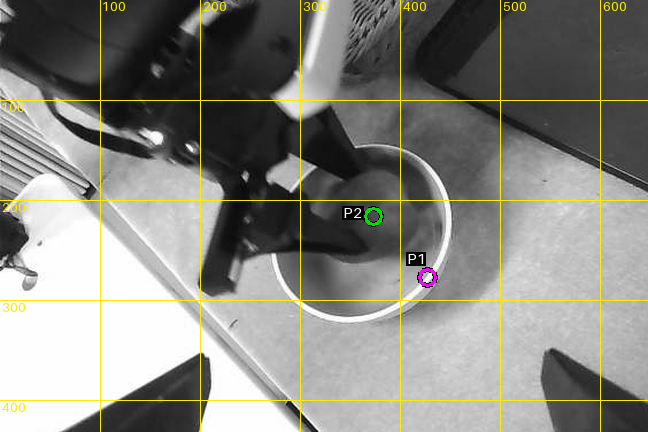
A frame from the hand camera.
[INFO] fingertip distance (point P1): 6.7 inches
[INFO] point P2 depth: 11.9 inches
